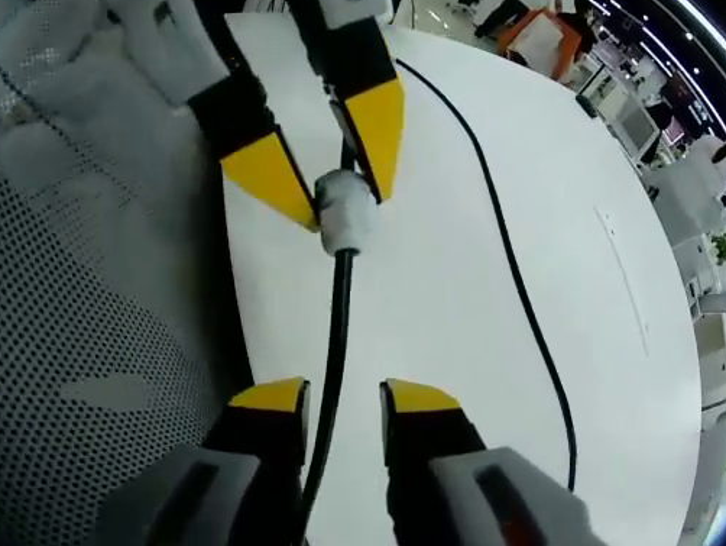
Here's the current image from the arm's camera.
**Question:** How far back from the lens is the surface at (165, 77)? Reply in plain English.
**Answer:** 2.4 inches, roughly.

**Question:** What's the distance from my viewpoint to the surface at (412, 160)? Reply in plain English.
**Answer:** Depth: 11.6 inches.

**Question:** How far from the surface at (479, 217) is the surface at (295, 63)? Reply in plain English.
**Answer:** ~11.3 inches

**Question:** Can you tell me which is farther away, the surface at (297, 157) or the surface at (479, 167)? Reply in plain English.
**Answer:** Probably the surface at (479, 167).

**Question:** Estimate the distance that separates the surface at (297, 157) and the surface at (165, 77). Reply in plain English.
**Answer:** Estimated: 7.7 inches.

